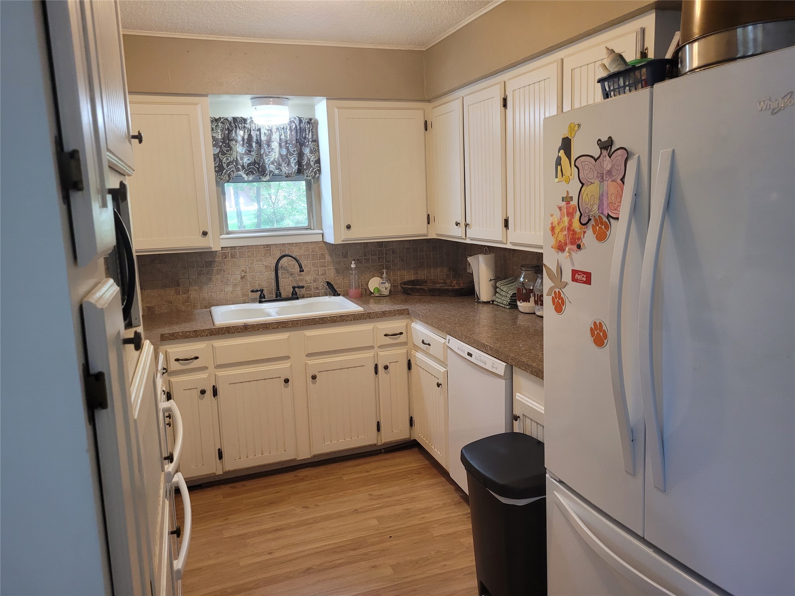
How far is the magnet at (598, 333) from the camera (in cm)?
161.3
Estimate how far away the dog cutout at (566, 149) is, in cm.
167.5
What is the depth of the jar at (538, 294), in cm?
316.8
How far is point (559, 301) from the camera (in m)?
1.770
